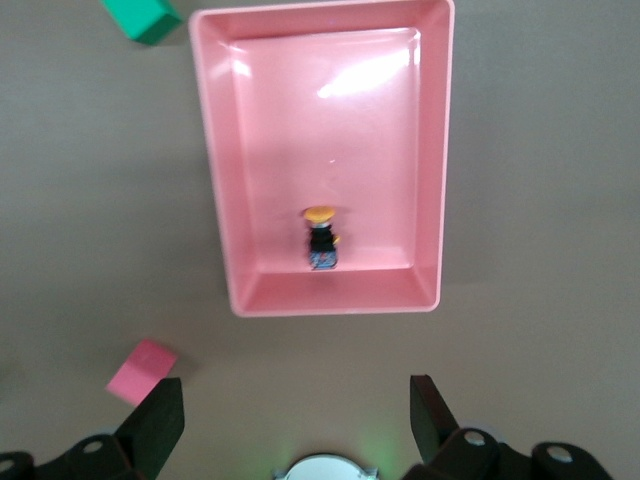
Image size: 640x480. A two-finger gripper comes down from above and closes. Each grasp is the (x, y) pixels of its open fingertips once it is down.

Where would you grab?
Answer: [[303, 238], [347, 234]]

